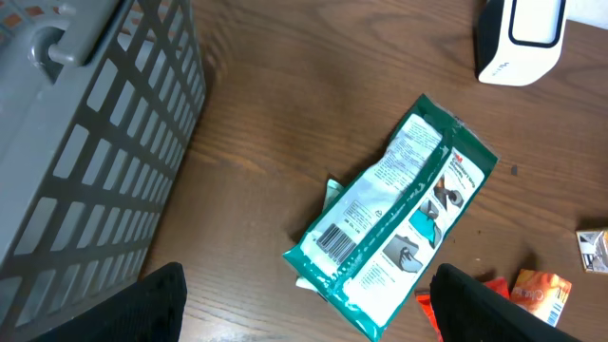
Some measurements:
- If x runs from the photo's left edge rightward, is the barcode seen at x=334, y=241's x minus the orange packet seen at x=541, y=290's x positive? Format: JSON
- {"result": "no"}
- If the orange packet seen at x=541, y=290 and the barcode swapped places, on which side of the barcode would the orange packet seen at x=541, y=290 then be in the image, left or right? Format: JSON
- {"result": "left"}
